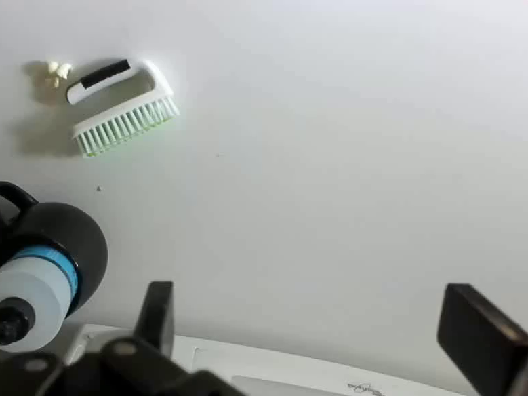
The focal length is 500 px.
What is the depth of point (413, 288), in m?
0.556
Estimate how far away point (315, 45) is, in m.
0.466
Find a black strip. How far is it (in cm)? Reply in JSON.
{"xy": [116, 68], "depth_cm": 45.7}
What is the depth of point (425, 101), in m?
0.485
